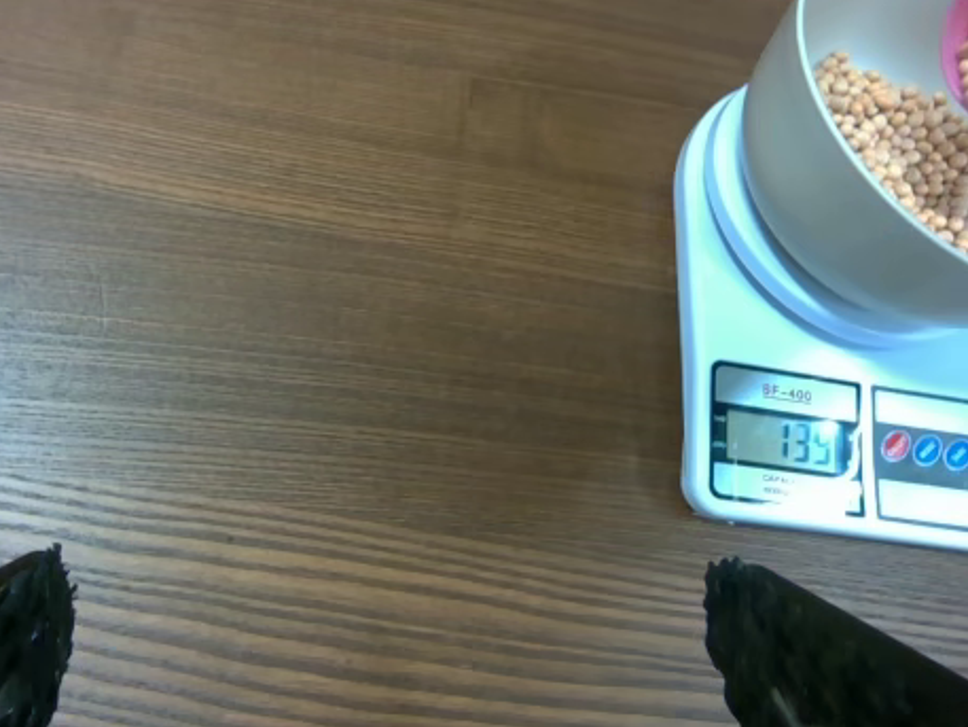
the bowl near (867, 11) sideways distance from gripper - right 20.2 cm
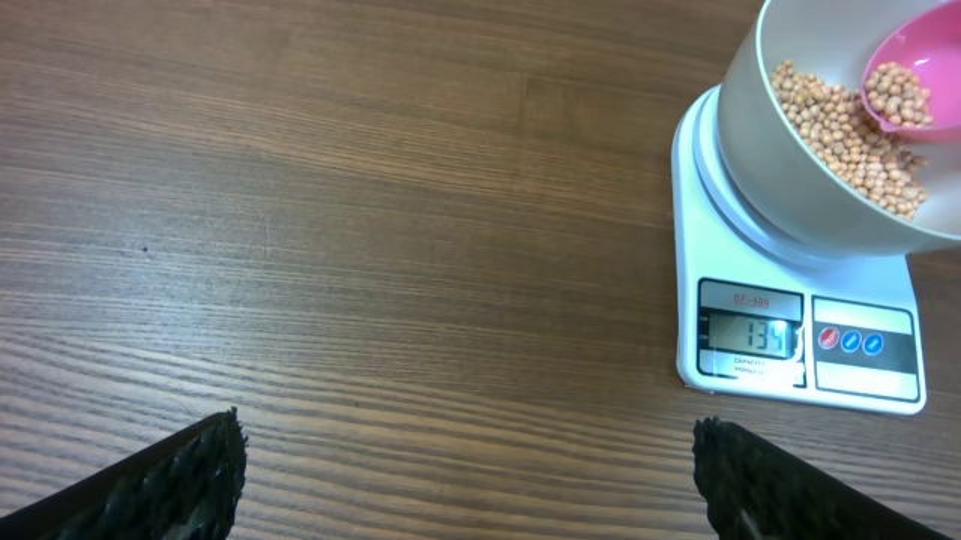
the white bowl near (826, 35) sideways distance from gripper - right 21.6 cm
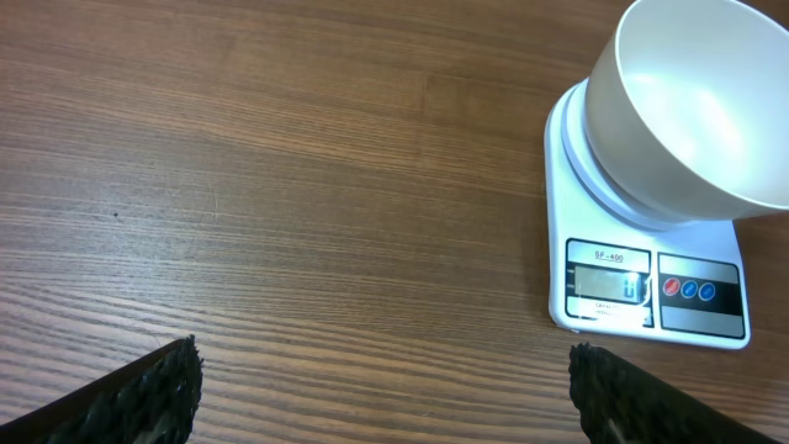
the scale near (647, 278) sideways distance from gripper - right 18.1 cm
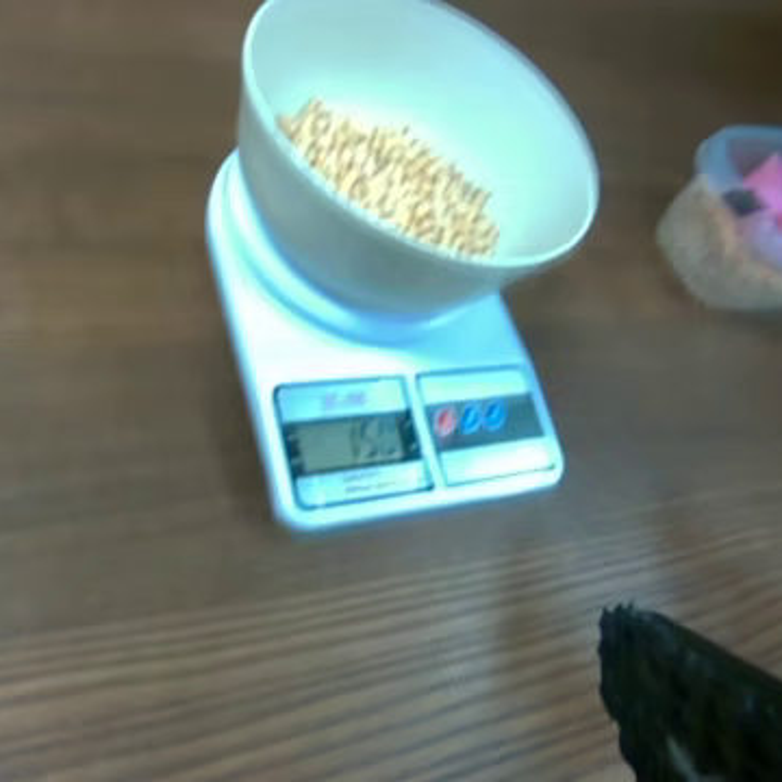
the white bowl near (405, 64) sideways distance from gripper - right 5.7 cm
